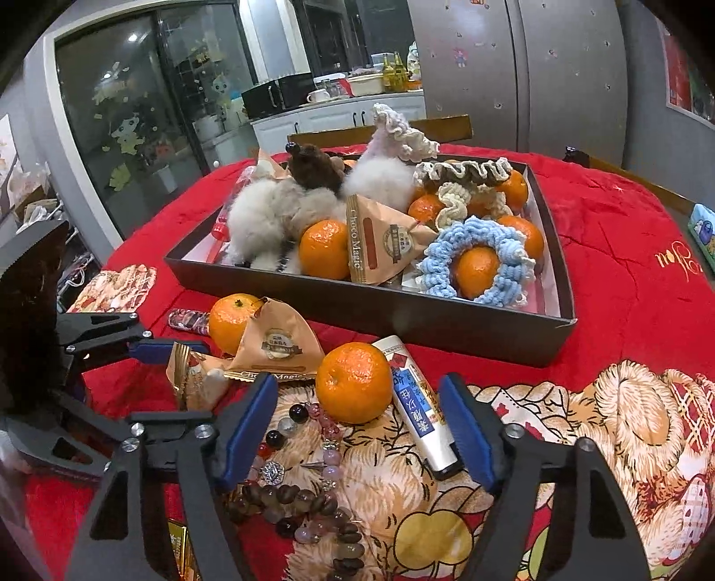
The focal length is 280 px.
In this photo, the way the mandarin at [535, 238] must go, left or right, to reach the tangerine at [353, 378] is left.
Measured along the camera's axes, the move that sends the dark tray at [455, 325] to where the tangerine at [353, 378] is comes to 5cm to the left, 2cm down and 1cm back.
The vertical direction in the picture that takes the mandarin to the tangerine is down.
